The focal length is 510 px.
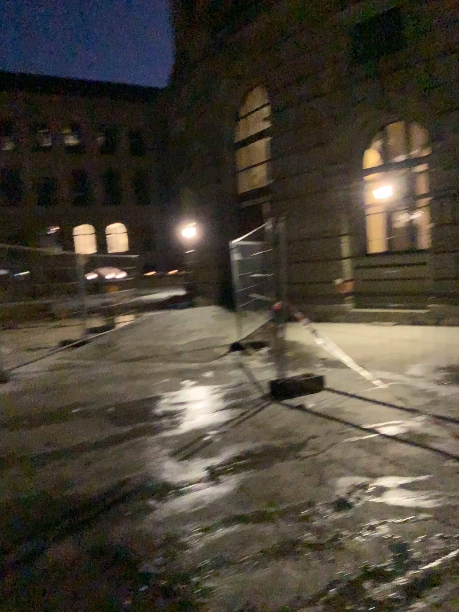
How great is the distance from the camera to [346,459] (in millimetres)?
3773

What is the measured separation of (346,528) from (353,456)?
105 centimetres

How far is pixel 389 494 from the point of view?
10.4 ft

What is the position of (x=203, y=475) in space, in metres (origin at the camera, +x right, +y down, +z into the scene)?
(-0.18, 1.26, 3.63)

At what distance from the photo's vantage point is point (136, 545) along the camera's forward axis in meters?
2.74

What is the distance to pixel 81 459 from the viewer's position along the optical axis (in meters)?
4.08

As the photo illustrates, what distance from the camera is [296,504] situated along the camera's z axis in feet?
10.2

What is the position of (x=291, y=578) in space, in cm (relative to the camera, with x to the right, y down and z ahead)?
(30, 131, 239)

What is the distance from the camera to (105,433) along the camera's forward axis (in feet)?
15.5

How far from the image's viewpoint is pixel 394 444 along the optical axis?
3.98 metres

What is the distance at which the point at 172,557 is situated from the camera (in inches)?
103

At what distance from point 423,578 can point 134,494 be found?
6.04 feet

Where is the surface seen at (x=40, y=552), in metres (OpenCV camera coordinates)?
(-1.00, 1.35, 2.71)

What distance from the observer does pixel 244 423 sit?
15.6ft
